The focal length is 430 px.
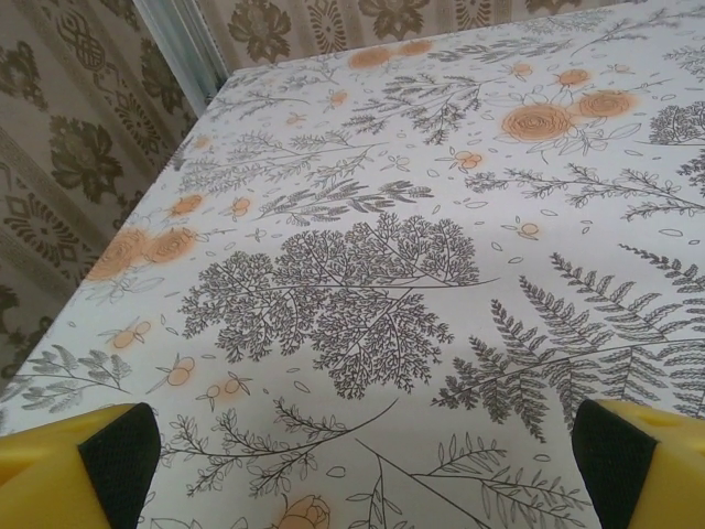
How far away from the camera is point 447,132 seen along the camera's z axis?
28.0 cm

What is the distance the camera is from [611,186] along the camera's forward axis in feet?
0.707

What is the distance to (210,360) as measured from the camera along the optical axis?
204mm

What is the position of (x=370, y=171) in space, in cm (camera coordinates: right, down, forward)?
(0.9, -5.9, 27.2)

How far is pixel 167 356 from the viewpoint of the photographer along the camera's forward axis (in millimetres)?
212

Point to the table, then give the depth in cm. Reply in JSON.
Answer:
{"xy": [362, 276], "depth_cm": 21.6}

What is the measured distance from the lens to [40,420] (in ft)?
0.671

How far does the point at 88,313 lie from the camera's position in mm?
248

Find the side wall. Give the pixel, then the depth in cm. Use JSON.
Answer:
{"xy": [78, 143], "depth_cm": 34.0}

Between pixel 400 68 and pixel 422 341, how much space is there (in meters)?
0.260

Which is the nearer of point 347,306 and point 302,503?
point 302,503

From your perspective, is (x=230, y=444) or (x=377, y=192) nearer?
(x=230, y=444)

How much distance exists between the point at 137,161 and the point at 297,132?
6.94 inches

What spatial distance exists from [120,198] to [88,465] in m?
0.360

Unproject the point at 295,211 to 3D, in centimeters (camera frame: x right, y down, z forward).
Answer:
(-3.7, -3.3, 26.4)

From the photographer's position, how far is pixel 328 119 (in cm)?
32.8

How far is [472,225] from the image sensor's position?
0.724 feet

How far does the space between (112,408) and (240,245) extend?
174 mm

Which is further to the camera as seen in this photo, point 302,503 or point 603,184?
point 603,184
